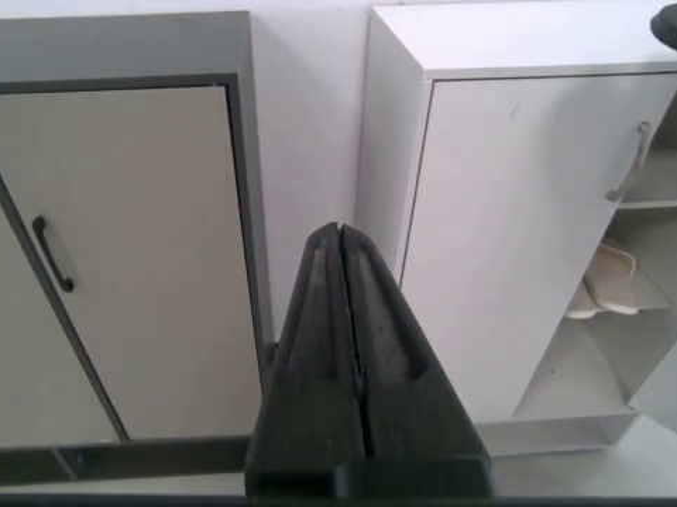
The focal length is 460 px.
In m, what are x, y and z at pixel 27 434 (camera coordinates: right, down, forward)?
(-0.487, 0.285, 0.672)

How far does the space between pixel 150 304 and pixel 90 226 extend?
12.4 centimetres

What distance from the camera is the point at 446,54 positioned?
1.447 feet

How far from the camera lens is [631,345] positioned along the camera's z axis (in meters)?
0.807

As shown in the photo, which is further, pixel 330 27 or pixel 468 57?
pixel 330 27

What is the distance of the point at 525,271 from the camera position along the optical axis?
56.9 centimetres

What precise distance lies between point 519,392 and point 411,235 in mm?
380

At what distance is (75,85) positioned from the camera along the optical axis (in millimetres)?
387

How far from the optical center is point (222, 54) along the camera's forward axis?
1.442ft

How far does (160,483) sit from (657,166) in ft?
3.087

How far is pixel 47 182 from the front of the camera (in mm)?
431

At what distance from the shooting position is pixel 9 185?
426 mm

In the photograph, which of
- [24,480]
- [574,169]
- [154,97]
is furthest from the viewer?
[24,480]

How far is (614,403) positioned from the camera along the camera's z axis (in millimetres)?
810

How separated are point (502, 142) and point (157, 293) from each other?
0.413 metres

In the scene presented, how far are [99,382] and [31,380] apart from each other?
0.092 metres

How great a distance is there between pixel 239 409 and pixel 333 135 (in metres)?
0.446

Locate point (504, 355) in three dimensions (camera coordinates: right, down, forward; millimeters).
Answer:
(237, 147, 673)

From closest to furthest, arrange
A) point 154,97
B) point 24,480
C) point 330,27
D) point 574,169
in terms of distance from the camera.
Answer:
point 154,97, point 574,169, point 330,27, point 24,480

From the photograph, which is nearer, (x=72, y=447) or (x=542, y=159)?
(x=542, y=159)

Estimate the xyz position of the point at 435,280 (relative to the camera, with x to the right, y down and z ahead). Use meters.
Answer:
(0.116, 0.034, 0.564)

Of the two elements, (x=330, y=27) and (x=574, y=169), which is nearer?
(x=574, y=169)

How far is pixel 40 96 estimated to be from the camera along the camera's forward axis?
1.261ft
